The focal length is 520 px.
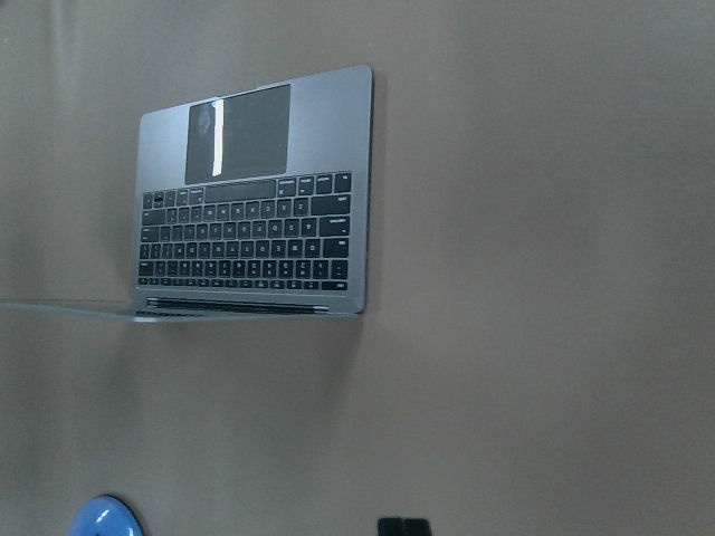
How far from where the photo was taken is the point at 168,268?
1.790 feet

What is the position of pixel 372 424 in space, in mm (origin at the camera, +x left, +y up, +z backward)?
(-11, -128, -417)

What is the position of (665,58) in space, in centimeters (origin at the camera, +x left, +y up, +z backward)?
(-19.6, 13.3, -32.8)

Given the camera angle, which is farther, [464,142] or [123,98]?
[123,98]

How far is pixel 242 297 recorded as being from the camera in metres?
0.488

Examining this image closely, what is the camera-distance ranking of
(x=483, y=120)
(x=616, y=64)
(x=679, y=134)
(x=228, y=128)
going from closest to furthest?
(x=679, y=134), (x=616, y=64), (x=483, y=120), (x=228, y=128)

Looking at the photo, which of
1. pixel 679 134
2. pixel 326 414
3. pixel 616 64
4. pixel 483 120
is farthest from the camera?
pixel 326 414

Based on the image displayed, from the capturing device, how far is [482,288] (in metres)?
0.379

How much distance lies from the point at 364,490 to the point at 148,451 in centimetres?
27.0

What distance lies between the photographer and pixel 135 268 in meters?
0.575

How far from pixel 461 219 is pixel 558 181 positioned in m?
0.072

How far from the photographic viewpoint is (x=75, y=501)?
615 millimetres

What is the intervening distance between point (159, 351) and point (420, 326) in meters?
0.309

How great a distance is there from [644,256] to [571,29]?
16.6 centimetres

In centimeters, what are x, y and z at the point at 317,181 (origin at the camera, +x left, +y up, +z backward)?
(3.6, 7.4, -45.1)

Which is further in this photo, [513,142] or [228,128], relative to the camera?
[228,128]

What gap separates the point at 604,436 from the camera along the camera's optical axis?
33.0 cm

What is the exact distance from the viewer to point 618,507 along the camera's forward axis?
1.060 ft

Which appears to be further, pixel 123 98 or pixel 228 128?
pixel 123 98

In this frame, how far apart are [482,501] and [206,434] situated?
279 millimetres

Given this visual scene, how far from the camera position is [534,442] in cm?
35.2

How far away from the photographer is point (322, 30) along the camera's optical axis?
0.474 meters

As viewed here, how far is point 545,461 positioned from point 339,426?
16.6 cm
